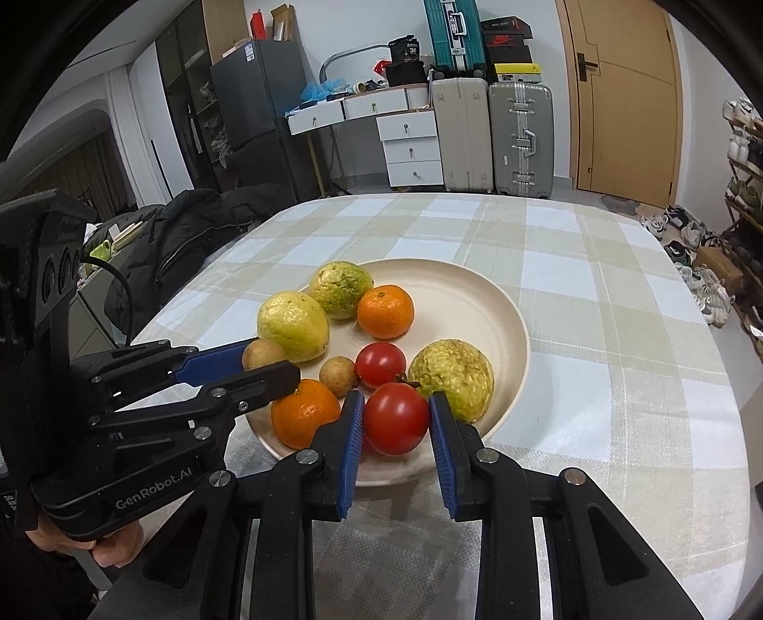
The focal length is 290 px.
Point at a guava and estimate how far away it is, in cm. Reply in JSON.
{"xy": [450, 372], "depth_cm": 14.2}
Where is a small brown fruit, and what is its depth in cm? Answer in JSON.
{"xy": [337, 376], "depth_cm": 18.2}
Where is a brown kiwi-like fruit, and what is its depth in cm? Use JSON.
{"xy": [262, 354], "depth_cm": 16.5}
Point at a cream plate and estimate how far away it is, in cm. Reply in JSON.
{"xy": [481, 296], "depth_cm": 22.7}
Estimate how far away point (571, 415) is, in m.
0.157
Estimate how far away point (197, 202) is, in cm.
71.0
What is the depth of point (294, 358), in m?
0.205
